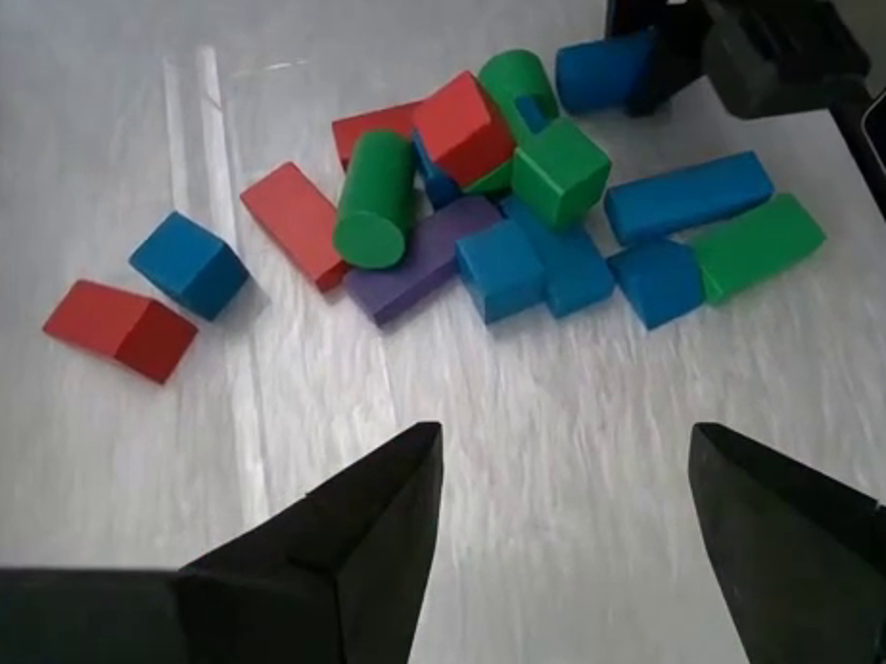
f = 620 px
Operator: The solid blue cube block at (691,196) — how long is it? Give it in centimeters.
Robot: 7.8 centimeters
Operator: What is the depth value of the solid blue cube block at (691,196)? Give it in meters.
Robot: 0.286 meters
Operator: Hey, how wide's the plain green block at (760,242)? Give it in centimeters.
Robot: 3.1 centimeters
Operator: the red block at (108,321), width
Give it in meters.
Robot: 0.029 meters
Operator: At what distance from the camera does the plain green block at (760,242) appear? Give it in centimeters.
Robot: 27.8 centimeters
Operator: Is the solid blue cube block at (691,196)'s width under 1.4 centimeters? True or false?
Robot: False
